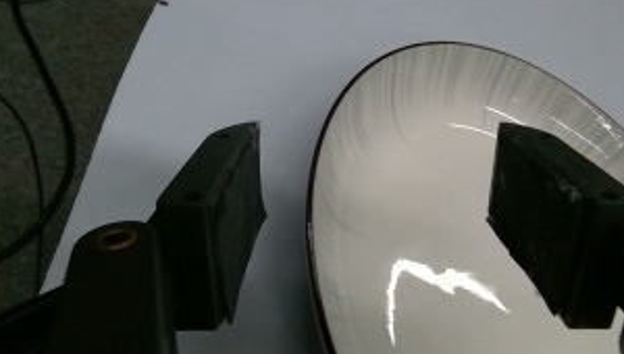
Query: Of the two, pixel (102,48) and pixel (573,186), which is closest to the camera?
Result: Pixel (573,186).
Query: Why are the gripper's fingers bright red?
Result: They aren't red; they're black.
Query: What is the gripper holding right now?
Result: The gripper doesn't appear to be holding anything, as its jaws are open with one on either side of the dish's rim.
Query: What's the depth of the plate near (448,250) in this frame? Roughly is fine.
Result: 156 mm.
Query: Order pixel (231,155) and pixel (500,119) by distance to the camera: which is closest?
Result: Pixel (231,155).
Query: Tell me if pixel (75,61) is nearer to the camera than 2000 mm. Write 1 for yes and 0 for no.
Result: 1
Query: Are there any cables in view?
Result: Yes, dark cables run along the left side.
